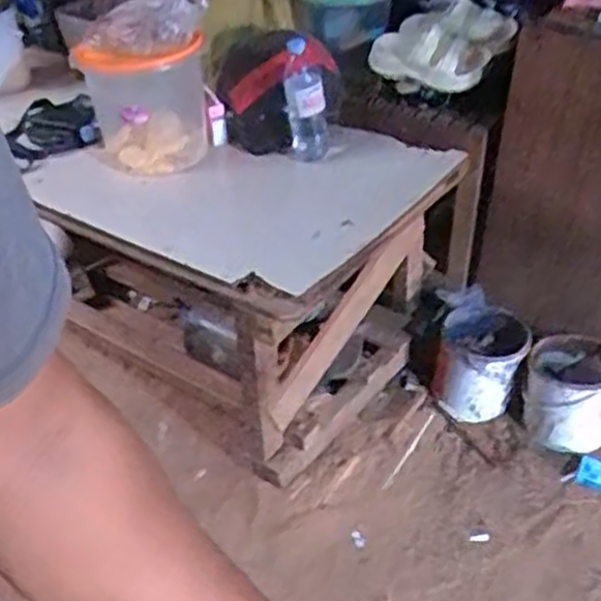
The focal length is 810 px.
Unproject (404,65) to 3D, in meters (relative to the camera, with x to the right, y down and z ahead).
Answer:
(0.211, -0.478, 1.690)

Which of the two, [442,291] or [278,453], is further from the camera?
[442,291]

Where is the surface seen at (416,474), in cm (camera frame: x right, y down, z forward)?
(24.3, 36.6, 170.0)

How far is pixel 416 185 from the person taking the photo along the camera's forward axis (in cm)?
142.5

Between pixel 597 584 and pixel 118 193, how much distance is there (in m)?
1.167

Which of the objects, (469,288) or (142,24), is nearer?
(142,24)

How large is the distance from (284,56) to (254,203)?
280mm

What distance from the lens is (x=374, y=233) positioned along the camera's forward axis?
4.586 ft

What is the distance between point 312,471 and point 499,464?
15.21 inches

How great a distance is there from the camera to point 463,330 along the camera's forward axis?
1799 millimetres

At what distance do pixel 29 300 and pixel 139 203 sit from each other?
1282 millimetres

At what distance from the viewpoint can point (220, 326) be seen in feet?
5.684

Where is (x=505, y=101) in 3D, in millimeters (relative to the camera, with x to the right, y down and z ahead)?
(433, -420, 1772)

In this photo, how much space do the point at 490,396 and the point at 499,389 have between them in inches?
1.08

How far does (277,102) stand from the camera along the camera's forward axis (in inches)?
62.89

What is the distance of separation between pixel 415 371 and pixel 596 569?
537 mm

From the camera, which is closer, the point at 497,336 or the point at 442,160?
the point at 442,160

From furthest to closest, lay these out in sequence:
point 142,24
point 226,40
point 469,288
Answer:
point 469,288 > point 226,40 > point 142,24

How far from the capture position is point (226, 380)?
5.653ft

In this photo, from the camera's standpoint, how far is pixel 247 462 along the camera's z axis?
1.698 meters

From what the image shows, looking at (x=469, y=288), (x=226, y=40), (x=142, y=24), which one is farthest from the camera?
(x=469, y=288)

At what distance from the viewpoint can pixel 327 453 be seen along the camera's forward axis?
5.513ft

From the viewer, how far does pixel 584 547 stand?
155.6 centimetres
